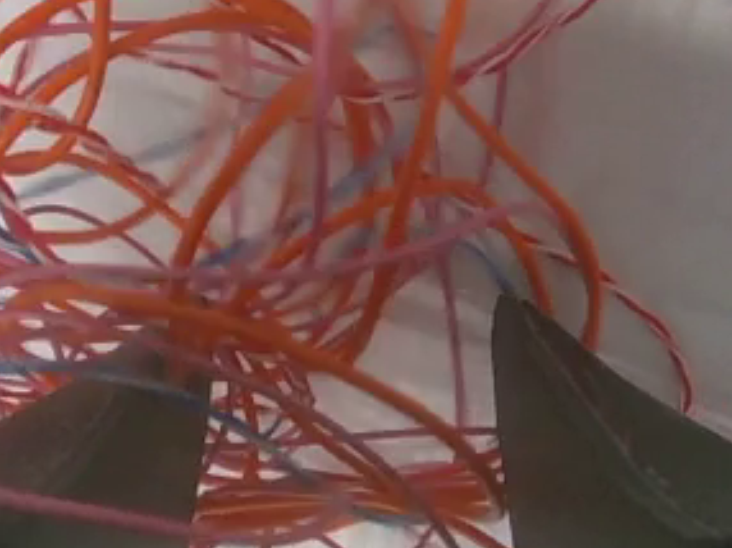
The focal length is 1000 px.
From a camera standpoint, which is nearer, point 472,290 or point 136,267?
point 472,290

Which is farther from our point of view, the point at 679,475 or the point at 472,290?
the point at 472,290

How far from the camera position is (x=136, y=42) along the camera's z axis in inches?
7.04

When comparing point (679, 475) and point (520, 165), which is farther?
point (520, 165)

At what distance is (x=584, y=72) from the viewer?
0.145m

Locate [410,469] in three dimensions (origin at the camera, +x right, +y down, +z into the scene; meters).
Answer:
(0.008, 0.034, 0.181)

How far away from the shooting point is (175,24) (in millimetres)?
174

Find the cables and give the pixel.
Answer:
(177, 183)

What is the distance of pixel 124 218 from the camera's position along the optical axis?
189 millimetres

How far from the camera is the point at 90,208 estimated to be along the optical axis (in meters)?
0.195

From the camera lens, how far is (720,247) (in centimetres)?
14.4

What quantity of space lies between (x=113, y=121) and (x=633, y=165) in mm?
96

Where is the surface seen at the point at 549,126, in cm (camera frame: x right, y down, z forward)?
(2.8, -2.3, 15.0)

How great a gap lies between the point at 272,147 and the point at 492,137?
0.133 ft

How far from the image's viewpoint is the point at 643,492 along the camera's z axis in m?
0.081

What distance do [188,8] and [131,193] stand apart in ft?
0.124

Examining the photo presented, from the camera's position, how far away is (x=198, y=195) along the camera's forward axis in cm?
18.3
